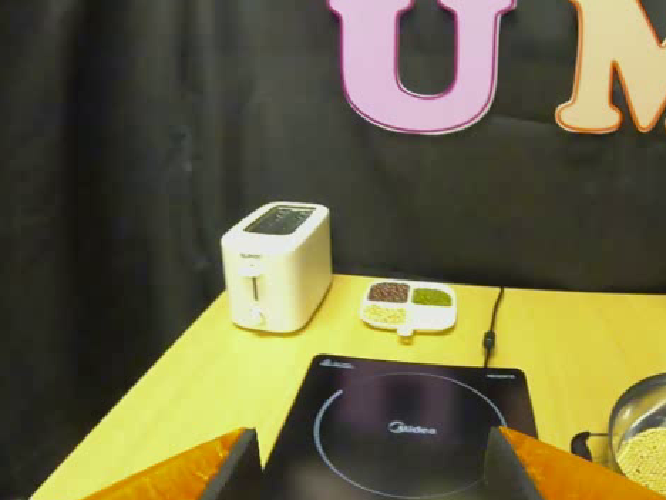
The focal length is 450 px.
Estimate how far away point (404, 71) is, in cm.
71.5
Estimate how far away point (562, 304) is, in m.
0.772
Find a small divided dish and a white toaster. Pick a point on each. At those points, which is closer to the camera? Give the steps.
Small divided dish: pixel (409, 308), depth ~ 73.6 cm
White toaster: pixel (276, 247), depth ~ 62.2 cm
Compare the depths: 62.2 < 73.6
Closer to the camera: white toaster
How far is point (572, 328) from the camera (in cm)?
68.7
